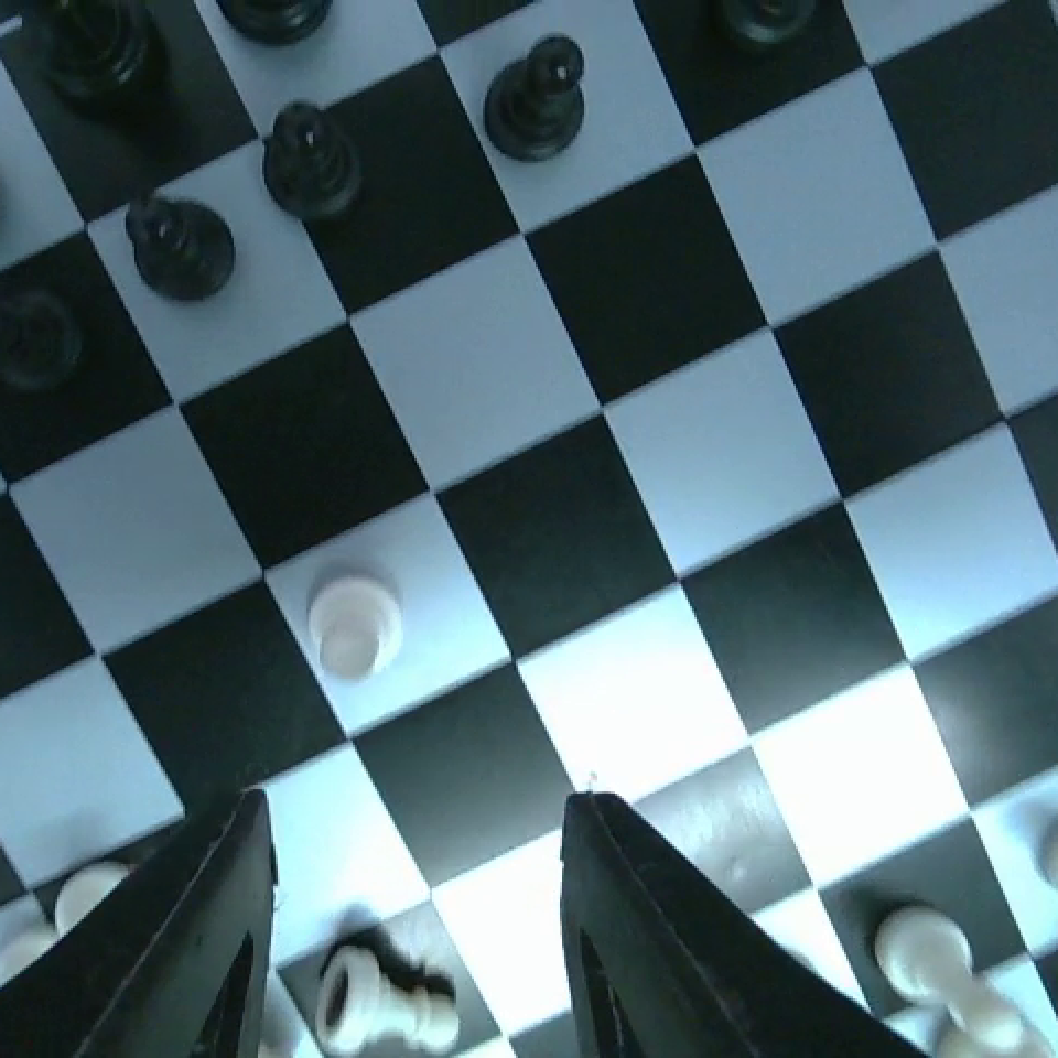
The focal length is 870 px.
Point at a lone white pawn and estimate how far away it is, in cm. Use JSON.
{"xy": [355, 622], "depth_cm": 14.3}
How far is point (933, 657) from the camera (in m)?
0.15
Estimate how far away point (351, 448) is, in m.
0.14
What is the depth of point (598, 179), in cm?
14.0
